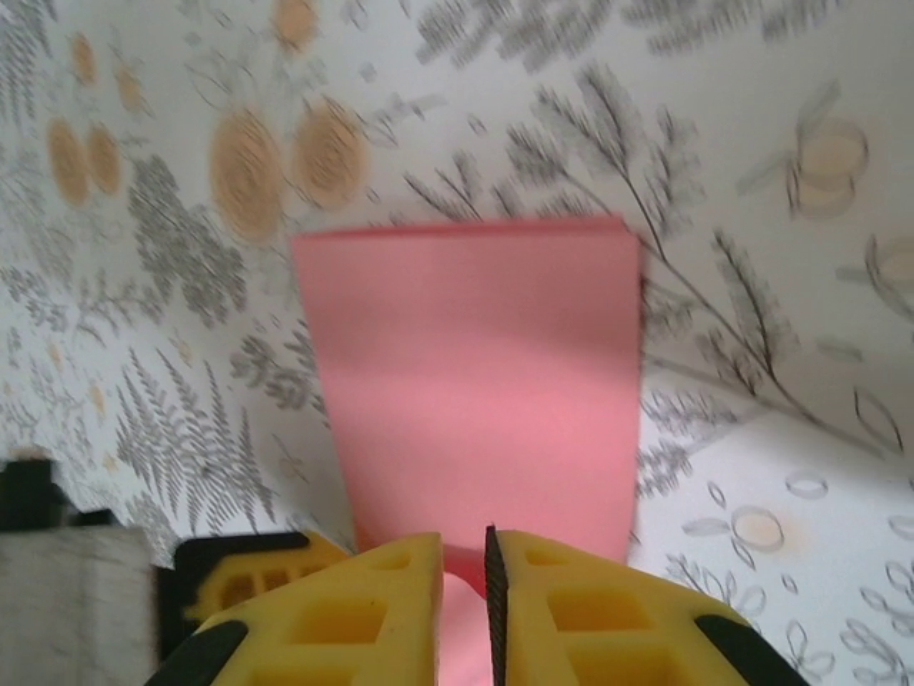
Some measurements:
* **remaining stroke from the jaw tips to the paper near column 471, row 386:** 5.2 cm
